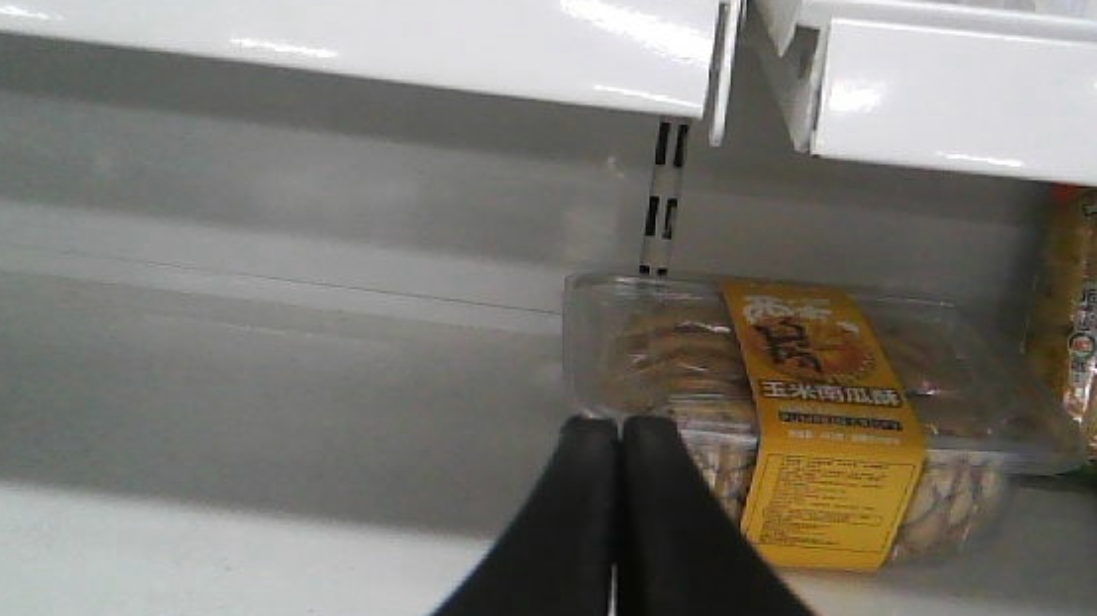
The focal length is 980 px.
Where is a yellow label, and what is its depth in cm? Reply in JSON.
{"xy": [822, 416], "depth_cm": 43.3}
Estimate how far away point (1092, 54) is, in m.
0.200
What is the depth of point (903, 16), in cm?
20.1
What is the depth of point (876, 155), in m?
0.201
